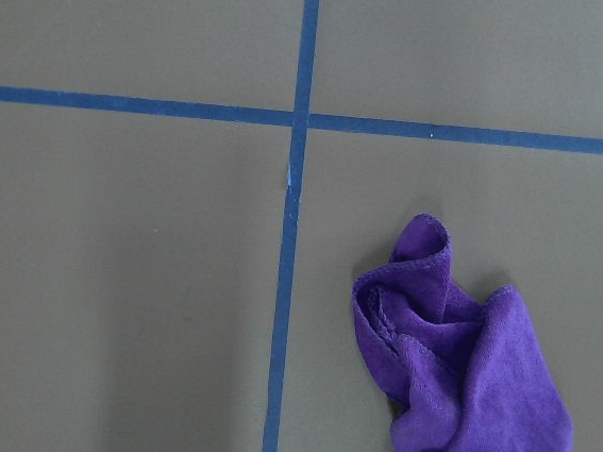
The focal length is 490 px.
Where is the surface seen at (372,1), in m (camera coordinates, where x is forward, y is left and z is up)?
(0.326, -0.047, 0.149)

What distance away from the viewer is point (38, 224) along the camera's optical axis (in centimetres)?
33.0

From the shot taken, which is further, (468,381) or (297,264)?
(297,264)

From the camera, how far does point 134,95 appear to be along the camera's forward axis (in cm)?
32.9

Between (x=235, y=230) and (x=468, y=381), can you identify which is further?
(x=235, y=230)

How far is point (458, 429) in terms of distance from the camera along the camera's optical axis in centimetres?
26.0

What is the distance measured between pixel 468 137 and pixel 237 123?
0.504ft

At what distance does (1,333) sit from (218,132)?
19.7cm

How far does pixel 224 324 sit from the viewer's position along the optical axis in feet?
1.076

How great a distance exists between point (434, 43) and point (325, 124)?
0.296 ft

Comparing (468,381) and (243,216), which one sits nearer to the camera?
(468,381)

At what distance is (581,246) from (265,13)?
261 millimetres

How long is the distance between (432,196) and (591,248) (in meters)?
0.112

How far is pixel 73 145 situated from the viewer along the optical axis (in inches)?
12.98

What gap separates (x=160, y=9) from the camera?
12.94 inches

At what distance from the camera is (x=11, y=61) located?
13.01 inches

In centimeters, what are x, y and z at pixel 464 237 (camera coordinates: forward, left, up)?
(32.7, -10.9, -0.8)

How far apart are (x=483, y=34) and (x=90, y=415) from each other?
36.4 centimetres

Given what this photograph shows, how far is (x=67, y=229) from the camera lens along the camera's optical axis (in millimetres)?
330

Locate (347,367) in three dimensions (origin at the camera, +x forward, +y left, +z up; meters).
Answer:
(0.328, -0.031, -0.095)

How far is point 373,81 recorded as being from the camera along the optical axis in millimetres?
326
